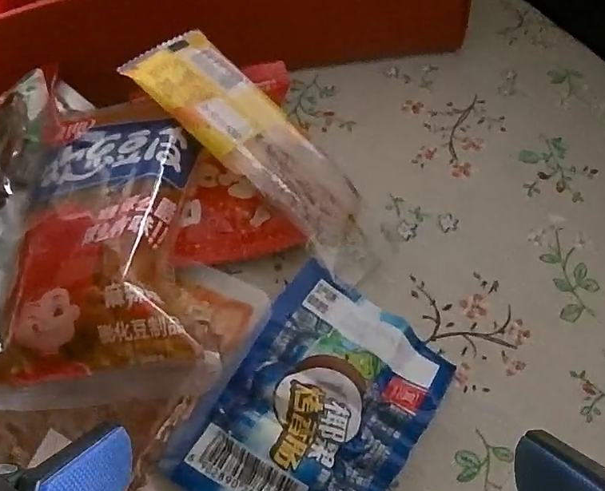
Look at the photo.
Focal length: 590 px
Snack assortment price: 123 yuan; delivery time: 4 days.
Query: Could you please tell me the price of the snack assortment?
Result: It is 123 yuan.
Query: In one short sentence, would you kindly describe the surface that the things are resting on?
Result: They are resting on a pale surface with a floral pattern.
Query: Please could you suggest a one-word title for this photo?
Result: Snacks
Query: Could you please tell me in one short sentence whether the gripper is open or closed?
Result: The gripper is open, with its two jaws spread wide apart.
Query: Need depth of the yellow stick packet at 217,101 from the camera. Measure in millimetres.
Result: 227
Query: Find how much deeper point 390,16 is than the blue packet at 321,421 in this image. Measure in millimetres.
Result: 104
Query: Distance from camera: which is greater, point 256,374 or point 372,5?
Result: point 372,5
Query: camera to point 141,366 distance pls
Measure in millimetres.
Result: 179
